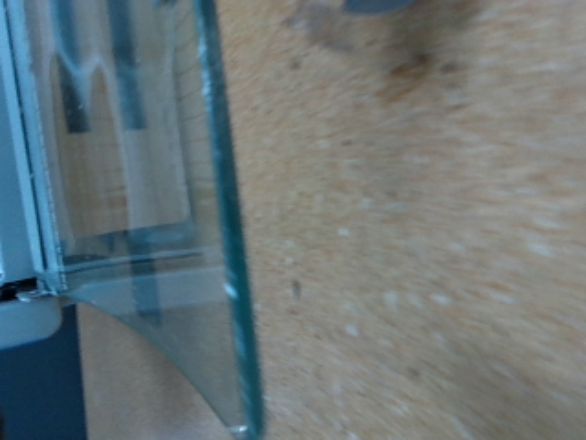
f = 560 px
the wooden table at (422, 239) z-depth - 13.7 centimetres
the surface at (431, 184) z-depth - 13.2 centimetres
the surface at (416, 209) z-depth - 13.8 centimetres
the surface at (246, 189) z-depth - 21.9 centimetres
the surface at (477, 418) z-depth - 13.0 centimetres
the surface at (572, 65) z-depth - 9.8 centimetres
